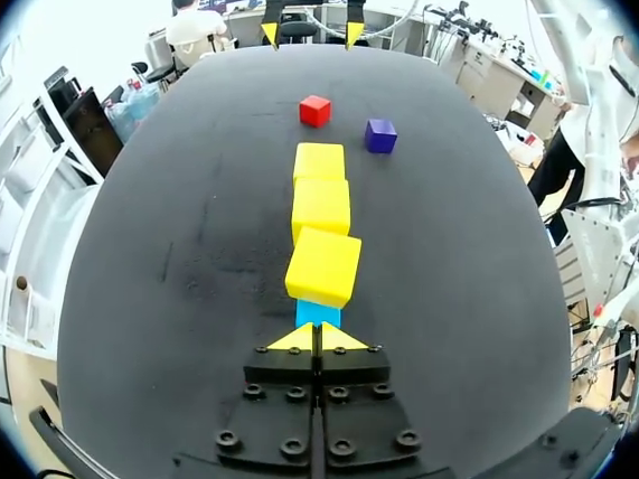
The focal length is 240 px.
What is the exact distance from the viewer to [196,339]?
168 mm

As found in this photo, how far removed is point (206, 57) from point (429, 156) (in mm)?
647

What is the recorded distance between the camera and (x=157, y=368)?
0.15 meters

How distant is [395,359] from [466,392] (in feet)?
0.28

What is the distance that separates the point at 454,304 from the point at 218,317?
0.21m

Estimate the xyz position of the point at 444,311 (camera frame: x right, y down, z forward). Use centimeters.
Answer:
(11.4, 6.6, 18.7)

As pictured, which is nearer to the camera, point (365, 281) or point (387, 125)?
point (365, 281)

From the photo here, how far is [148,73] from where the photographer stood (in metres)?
1.38

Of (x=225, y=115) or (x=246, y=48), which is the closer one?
(x=225, y=115)

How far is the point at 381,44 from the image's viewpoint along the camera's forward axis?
187.6 cm

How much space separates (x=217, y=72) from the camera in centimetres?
39.7

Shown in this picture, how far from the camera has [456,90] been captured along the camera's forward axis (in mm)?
405

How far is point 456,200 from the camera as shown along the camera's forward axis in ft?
0.81

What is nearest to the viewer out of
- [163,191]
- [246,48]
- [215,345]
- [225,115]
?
[215,345]

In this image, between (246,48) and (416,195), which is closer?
(416,195)

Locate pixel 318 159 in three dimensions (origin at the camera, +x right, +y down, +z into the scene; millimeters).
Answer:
(-1, -49, 139)

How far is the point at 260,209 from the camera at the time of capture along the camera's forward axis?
0.23 metres

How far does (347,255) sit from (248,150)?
0.728 feet

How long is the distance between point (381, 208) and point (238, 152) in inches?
7.17

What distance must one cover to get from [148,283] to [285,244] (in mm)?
147

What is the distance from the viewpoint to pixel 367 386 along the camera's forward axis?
6.7cm

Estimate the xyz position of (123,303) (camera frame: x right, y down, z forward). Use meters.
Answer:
(-0.200, 0.067, 0.173)

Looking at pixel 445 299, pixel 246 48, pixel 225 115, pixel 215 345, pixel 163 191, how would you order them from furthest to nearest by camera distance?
pixel 246 48, pixel 225 115, pixel 163 191, pixel 445 299, pixel 215 345
